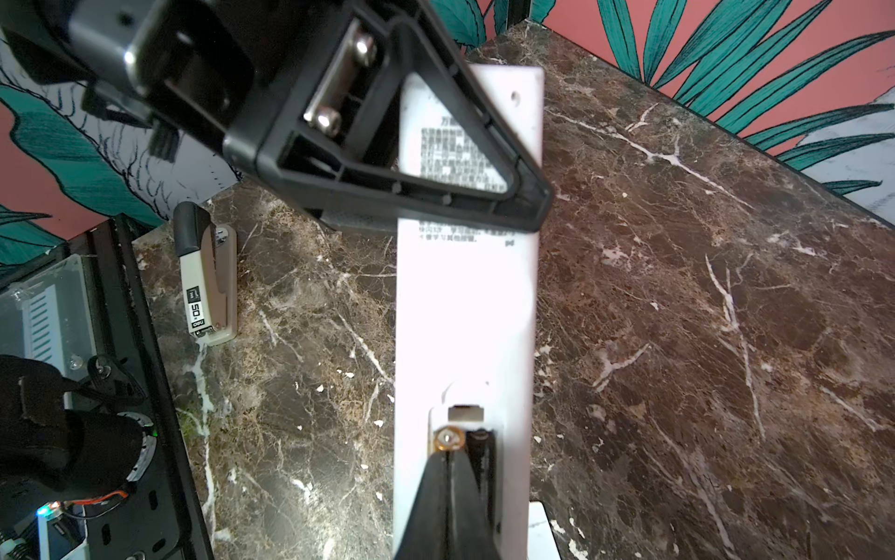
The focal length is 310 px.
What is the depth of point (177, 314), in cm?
36.4
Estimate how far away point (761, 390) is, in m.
0.28
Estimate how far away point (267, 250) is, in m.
0.39
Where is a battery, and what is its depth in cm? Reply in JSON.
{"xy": [449, 439], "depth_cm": 9.8}
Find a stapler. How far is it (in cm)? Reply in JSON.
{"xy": [209, 287], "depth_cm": 33.4}
